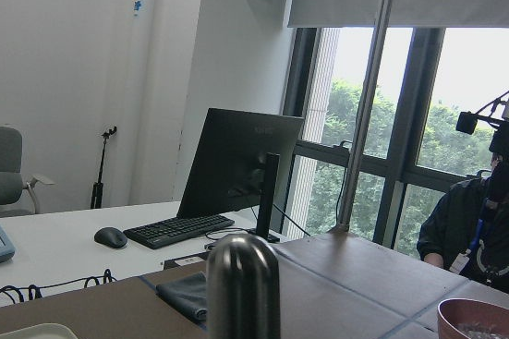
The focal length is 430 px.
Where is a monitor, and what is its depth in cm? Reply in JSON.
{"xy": [245, 149], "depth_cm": 127.7}
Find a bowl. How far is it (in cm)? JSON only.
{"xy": [470, 325], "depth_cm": 75.2}
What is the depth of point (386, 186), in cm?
268.6
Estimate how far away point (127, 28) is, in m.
2.742
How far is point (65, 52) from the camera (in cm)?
262.4
